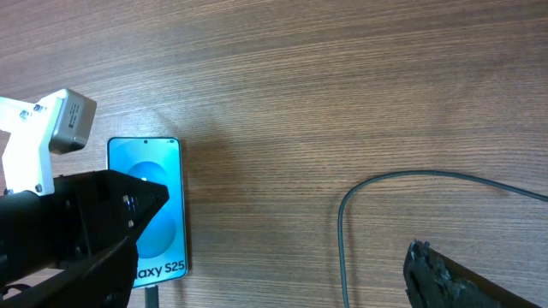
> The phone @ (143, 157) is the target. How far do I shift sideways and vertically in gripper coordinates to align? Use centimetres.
12.6 centimetres to the left, 4.6 centimetres down.
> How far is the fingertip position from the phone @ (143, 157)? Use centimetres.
Roughly 21.8 centimetres.
